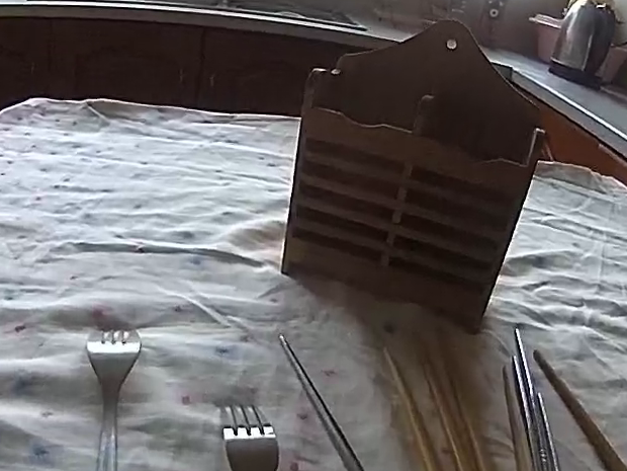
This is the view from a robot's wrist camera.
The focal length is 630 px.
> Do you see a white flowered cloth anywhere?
yep
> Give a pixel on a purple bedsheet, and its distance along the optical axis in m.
can't see any purple bedsheet
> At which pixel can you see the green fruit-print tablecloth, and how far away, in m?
not in the image
